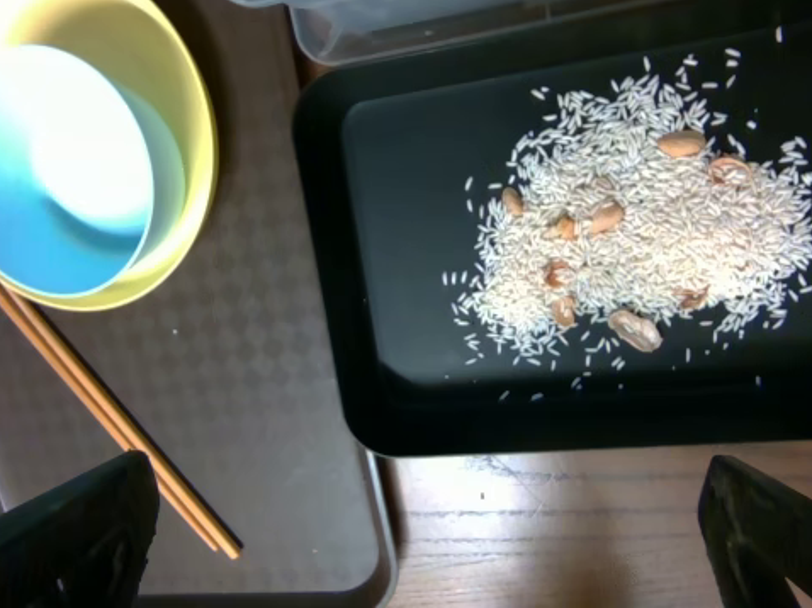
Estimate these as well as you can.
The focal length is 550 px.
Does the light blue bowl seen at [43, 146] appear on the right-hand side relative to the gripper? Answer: Nope
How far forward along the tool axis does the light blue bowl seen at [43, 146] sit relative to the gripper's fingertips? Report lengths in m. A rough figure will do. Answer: The light blue bowl seen at [43, 146] is 0.25 m ahead.
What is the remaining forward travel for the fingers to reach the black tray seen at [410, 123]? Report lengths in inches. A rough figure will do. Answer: 8 in or so.
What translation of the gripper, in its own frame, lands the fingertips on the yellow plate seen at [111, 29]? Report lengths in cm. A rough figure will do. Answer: Using the gripper's own axes, the move from the fingertips to the yellow plate seen at [111, 29] is 17 cm left, 8 cm up and 25 cm forward.
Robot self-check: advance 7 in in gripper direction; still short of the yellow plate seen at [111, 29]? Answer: Yep
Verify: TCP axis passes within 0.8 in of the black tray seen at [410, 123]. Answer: Nope
